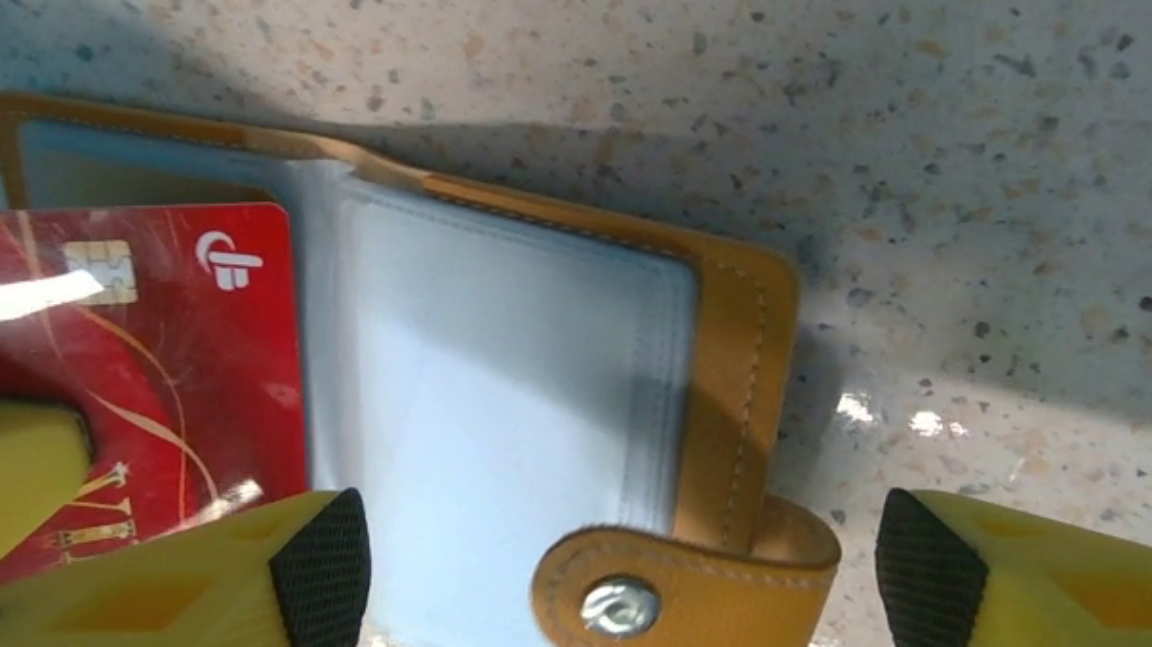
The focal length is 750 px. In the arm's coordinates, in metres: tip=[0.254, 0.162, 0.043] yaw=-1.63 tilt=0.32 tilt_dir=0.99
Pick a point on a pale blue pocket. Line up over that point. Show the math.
Pale blue pocket: pixel (515, 415)
Going straight down, the gripper lands at: (659, 443)
Gap right in the picture ≈ -0.025 m
Gap up in the picture ≈ 0.000 m
Picture right, in the arm's axes = (cos(yaw), sin(yaw)) = (cos(-1.63), sin(-1.63)) = (-0.059, -0.998)
Picture up, in the arm's axes = (-sin(yaw), cos(yaw)) = (0.998, -0.059)
Move = gap right × picture right + gap up × picture up = -0.025 × (-0.059, -0.998) + 0.000 × (0.998, -0.059) = (0.001, 0.025) m
New position = tip + move = (0.254, 0.162) + (0.001, 0.025) = (0.255, 0.187) m
Distance to move = √(0.001² + 0.025²) = 0.025 m
Lined up to begin with (within 0.02 m)? 0.025 ≥ 0.02, so no
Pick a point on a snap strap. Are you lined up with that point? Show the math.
Snap strap: pixel (657, 609)
Going straight down, the gripper lands at: (659, 443)
Gap right in the picture ≈ 0.003 m
Gap up in the picture ≈ -0.016 m
Picture right, in the arm's axes = (cos(yaw), sin(yaw)) = (cos(-1.63), sin(-1.63)) = (-0.059, -0.998)
Picture up, in the arm's axes = (-sin(yaw), cos(yaw)) = (0.998, -0.059)
Move = gap right × picture right + gap up × picture up = 0.003 × (-0.059, -0.998) + (-0.016) × (0.998, -0.059) = (-0.016, -0.002) m
New position = tip + move = (0.254, 0.162) + (-0.016, -0.002) = (0.238, 0.160) m
Distance to move = √((-0.016)² + (-0.002)²) = 0.016 m
Lined up (within 0.02 m)? 0.016 < 0.02, so yes
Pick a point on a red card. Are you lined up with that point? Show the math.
Red card: pixel (153, 358)
Going straight down, the gripper lands at: (659, 443)
Gap right in the picture ≈ -0.086 m
Gap up in the picture ≈ 0.008 m
Picture right, in the arm's axes = (cos(yaw), sin(yaw)) = (cos(-1.63), sin(-1.63)) = (-0.059, -0.998)
Picture up, in the arm's axes = (-sin(yaw), cos(yaw)) = (0.998, -0.059)
Move = gap right × picture right + gap up × picture up = -0.086 × (-0.059, -0.998) + 0.008 × (0.998, -0.059) = (0.013, 0.085) m
New position = tip + move = (0.254, 0.162) + (0.013, 0.085) = (0.267, 0.247) m
Distance to move = √(0.013² + 0.085²) = 0.086 m
Lined up (within 0.02 m)? 0.086 ≥ 0.02, so no
